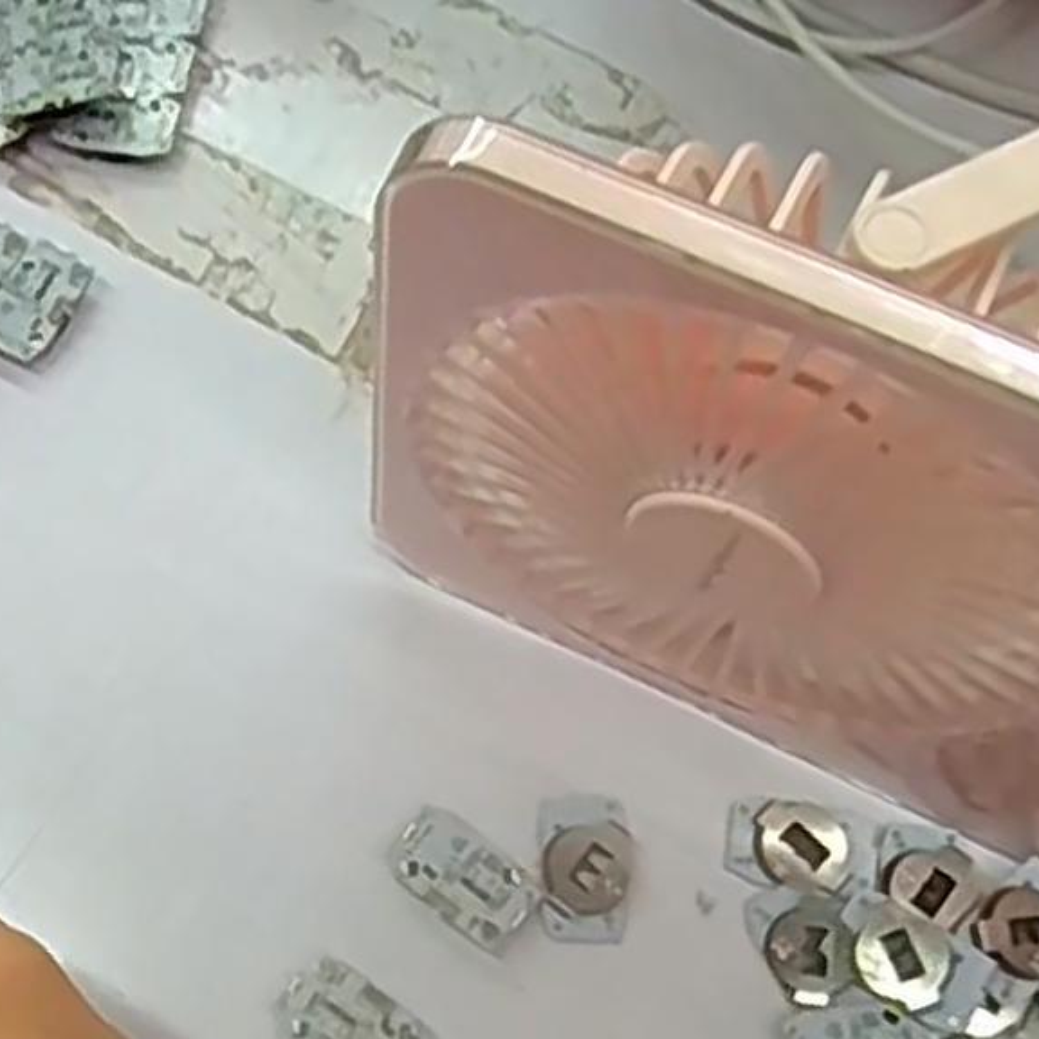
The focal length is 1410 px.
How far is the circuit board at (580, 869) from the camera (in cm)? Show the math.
Edge pixels: (584, 793), (584, 943)
Physical span ~ 3.1 cm
Span in the image = 943 - 793 = 150 px
Distance = focal length * physical span / span in the image = 1410 * 3.1 / 150 = 29.1 cm
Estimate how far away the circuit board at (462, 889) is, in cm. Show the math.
Edge pixels: (402, 829), (522, 926)
Physical span ~ 3.2 cm
Span in the image = sqrt((522 - 402)**2 + (926 - 829)**2) = 154 px
Distance = focal length * physical span / span in the image = 1410 * 3.2 / 154 = 29.3 cm
